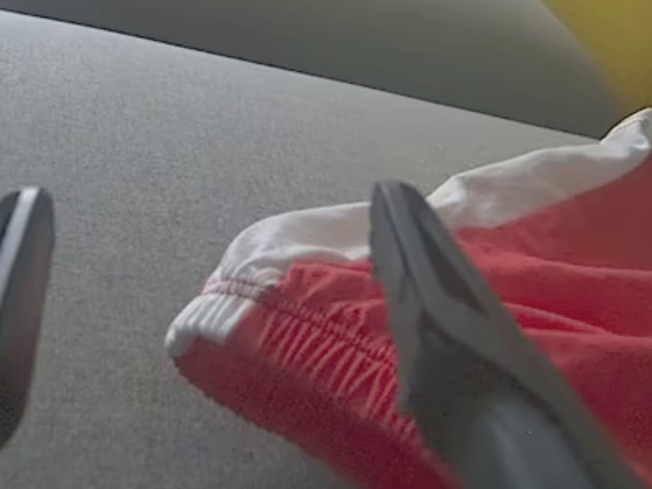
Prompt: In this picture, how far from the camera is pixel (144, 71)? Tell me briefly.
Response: That's 0.331 m.

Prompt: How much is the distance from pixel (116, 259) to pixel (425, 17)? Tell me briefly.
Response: Looks like 0.458 m.

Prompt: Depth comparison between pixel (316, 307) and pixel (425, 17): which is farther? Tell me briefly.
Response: Pixel (425, 17) is the farther one.

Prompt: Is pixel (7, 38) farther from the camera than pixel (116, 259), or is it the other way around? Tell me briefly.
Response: Probably pixel (7, 38).

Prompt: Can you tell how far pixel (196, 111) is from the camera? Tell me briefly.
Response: It's roughly 0.319 m from the lens.

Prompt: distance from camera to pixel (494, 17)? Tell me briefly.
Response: Maybe 0.677 m.

